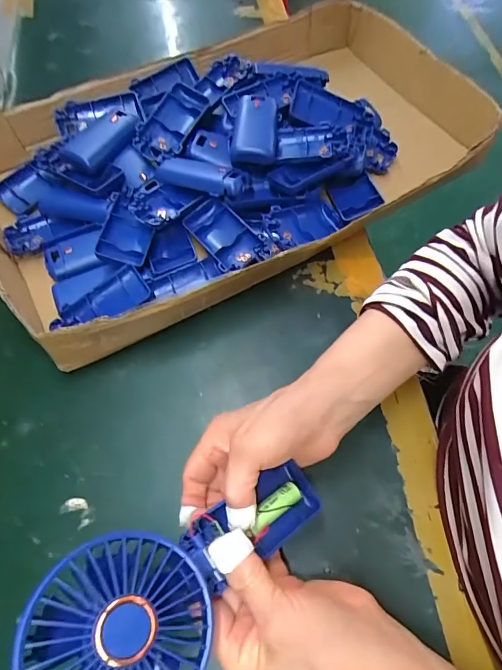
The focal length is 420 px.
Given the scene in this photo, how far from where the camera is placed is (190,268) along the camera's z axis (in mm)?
417

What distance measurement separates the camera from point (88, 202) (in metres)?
0.45

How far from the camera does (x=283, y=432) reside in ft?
0.81

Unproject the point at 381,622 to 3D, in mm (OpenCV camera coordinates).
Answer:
(72, 159, 218)

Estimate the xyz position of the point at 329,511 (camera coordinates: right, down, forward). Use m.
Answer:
(0.060, 0.134, 0.306)

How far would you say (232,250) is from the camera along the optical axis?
40.9cm

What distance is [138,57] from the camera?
0.92 meters

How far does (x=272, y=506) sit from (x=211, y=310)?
192 mm

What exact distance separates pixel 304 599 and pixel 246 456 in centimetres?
8.1

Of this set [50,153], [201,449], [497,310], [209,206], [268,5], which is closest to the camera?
[201,449]

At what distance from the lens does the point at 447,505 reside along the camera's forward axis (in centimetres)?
29.9

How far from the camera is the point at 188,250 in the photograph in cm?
42.2

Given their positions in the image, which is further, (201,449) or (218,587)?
(201,449)

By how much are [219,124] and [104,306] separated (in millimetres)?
258

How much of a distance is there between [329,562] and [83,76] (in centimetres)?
77.6

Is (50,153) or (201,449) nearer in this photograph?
(201,449)

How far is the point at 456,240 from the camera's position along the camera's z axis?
31.9 centimetres

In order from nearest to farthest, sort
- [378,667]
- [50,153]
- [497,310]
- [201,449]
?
[378,667] < [201,449] < [497,310] < [50,153]

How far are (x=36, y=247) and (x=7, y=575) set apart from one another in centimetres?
29.9

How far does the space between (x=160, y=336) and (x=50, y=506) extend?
0.524ft

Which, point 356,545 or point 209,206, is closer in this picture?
point 356,545

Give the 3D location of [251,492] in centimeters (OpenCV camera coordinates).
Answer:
(0.0, 9.5, 24.6)

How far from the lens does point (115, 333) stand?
349 millimetres
